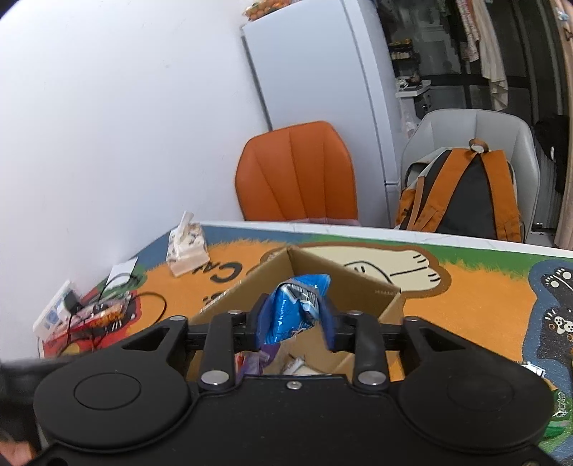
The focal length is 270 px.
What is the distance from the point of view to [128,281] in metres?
0.587

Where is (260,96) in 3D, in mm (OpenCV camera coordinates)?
(-157, -653, 1130)

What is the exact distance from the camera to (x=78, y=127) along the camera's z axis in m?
0.535

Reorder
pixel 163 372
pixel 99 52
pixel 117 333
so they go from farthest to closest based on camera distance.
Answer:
pixel 99 52 > pixel 117 333 > pixel 163 372

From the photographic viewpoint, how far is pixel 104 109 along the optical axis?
0.593 metres

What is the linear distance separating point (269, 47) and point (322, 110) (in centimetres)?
37.3

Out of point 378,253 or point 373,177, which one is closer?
point 378,253

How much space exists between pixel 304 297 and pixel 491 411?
0.104 m

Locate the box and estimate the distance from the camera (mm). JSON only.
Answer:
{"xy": [358, 286], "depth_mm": 264}

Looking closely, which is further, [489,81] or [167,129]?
[489,81]

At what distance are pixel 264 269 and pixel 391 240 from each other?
26.1cm

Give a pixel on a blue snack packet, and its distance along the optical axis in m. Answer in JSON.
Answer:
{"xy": [295, 308], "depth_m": 0.129}

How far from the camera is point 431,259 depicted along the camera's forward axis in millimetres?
388

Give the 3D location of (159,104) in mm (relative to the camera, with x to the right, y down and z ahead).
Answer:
(-458, -446, 748)

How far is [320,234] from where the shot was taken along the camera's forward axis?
54.5 cm

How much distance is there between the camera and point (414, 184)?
73.3 centimetres

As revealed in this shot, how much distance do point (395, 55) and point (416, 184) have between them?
2.479m

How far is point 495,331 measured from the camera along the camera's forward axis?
24.1 cm

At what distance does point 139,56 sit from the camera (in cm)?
63.6
